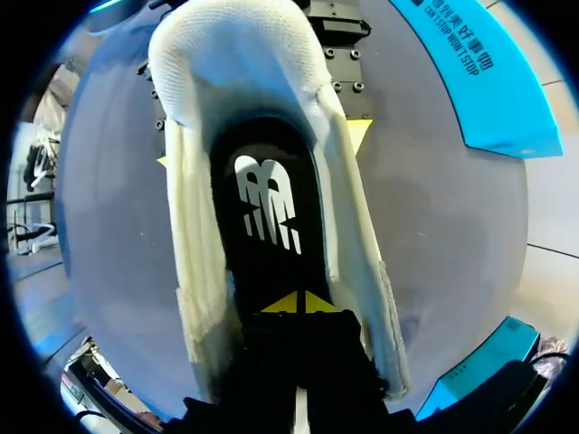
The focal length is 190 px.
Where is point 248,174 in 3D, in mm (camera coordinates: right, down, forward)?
(-29, -26, 99)

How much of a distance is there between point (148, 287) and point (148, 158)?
0.123 metres

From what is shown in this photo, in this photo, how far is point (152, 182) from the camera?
0.419 feet

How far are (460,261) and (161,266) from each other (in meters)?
0.323

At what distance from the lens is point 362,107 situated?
0.265 feet

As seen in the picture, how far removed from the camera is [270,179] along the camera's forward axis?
3.94 inches

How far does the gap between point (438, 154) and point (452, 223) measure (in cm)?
7.7

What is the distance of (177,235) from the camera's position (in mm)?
54

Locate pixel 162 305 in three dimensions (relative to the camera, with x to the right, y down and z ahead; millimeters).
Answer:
(-139, 82, 138)

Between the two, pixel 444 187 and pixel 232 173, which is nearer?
pixel 232 173

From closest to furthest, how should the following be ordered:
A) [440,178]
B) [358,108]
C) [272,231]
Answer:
1. [358,108]
2. [272,231]
3. [440,178]

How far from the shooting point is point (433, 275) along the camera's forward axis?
16.5cm

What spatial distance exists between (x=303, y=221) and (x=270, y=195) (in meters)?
0.023

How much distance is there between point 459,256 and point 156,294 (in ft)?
1.093

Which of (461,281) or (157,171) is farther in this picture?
(461,281)

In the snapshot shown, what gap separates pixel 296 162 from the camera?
9.9 cm

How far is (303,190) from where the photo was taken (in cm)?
10.2

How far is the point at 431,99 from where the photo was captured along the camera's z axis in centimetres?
14.6

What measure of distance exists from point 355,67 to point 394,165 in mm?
98

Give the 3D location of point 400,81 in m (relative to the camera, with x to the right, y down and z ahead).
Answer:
(0.104, -0.149, 0.141)

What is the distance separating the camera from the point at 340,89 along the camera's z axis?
76 mm

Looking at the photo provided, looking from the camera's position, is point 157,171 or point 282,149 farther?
point 157,171

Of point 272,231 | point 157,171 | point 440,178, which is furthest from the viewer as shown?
point 440,178
